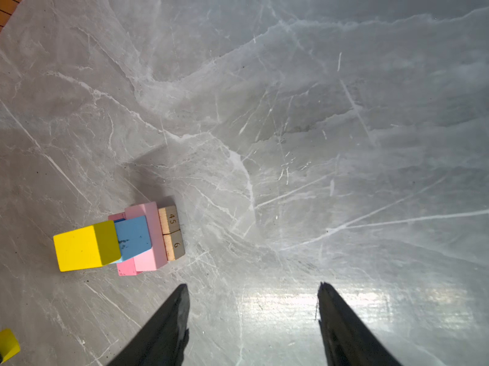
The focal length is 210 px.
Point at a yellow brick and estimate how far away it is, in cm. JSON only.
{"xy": [78, 249], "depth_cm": 16.0}
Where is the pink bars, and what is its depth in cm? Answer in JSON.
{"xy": [158, 247], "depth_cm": 19.8}
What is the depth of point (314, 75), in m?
0.152
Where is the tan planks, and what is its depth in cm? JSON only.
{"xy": [174, 236], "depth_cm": 20.7}
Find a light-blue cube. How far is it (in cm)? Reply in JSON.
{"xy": [132, 235], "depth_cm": 17.7}
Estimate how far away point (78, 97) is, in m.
0.275
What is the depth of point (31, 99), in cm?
32.8
